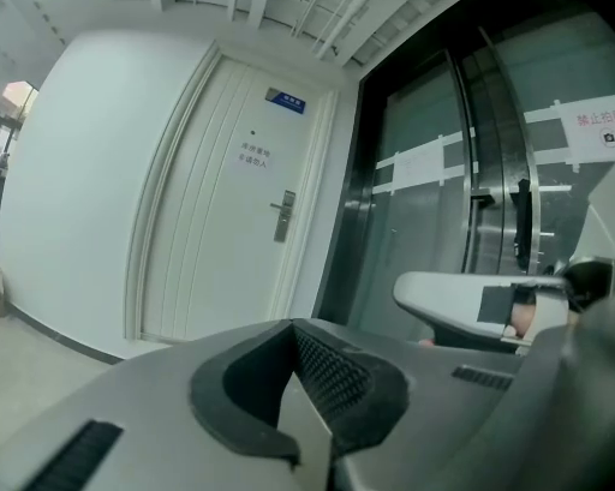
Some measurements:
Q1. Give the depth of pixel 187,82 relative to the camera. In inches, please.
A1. 30.0

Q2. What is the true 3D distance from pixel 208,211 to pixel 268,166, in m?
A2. 0.490

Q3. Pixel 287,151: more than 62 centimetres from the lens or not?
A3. yep

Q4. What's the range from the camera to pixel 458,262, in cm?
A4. 63.0

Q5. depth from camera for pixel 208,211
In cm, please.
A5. 100.6

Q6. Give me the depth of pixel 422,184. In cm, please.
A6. 83.9

